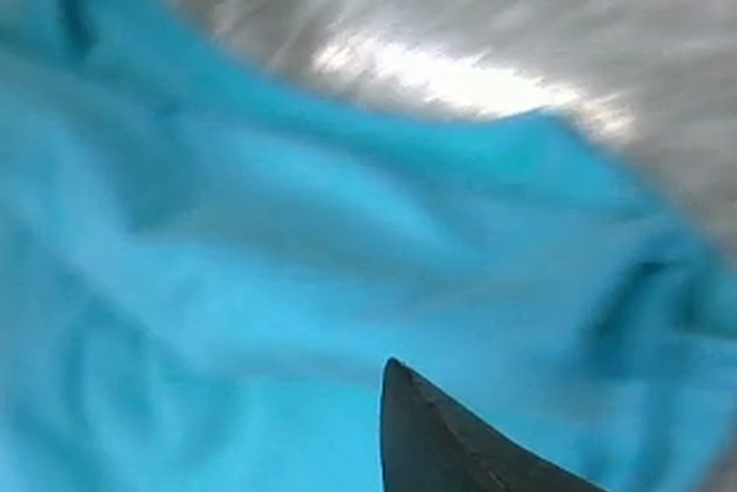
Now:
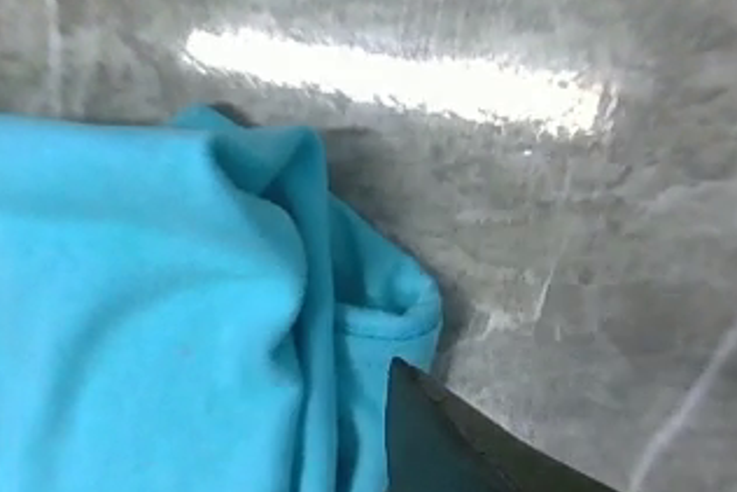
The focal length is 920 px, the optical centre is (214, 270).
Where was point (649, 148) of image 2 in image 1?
out of view
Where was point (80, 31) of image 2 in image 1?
out of view
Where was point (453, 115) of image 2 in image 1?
out of view
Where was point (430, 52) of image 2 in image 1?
out of view
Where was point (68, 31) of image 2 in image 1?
out of view
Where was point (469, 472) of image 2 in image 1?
on the gripper
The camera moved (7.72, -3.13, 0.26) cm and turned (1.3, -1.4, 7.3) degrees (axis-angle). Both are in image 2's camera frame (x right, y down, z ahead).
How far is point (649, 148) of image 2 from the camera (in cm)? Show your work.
Same point in image 1: out of view, so can't triangulate
Depth ≈ 16.3 cm
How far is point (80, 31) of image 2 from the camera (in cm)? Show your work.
Same point in image 1: out of view, so can't triangulate
Depth ≈ 23.4 cm
